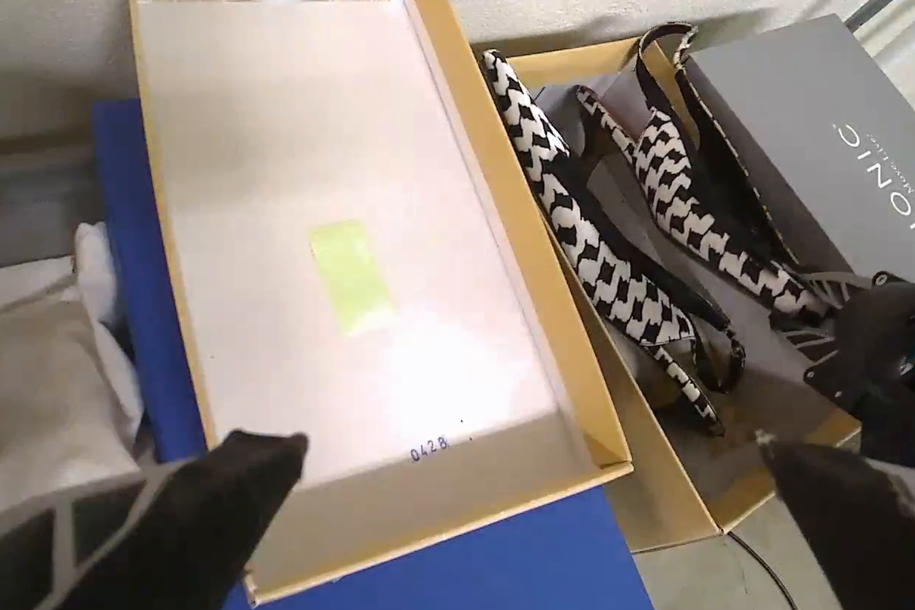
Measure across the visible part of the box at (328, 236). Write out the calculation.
Actual span ≈ 15.7 cm
Opposite edges: (172, 279), (525, 182)
Span in the image = √((525 - 172)² + (279 - 182)²) = 366 px
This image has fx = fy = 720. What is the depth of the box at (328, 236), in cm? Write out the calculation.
Depth = focal length × actual span / span in the image = 720 × 15.7 / 366 = 30.9 cm
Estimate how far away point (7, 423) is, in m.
0.263
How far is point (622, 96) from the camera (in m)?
0.486
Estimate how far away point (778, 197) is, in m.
0.436
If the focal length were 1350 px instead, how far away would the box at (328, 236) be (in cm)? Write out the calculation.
Depth = focal length × actual span / span in the image = 1350 × 15.7 / 366 = 57.9 cm
